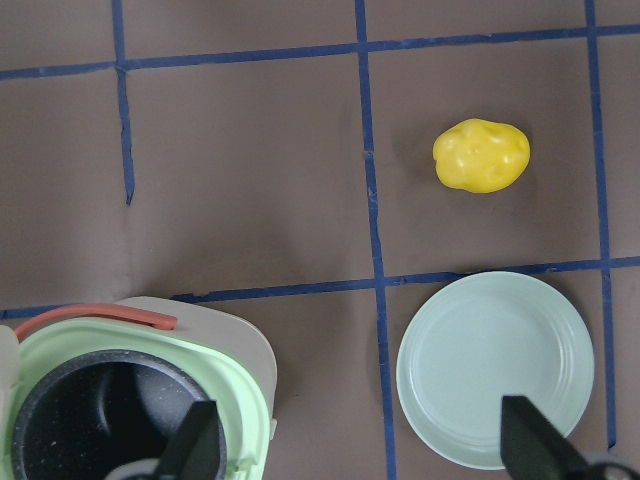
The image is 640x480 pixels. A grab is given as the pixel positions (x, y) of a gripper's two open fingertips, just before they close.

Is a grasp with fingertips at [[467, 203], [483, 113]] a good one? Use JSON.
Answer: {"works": true}

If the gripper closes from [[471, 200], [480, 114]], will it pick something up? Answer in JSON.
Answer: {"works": true}

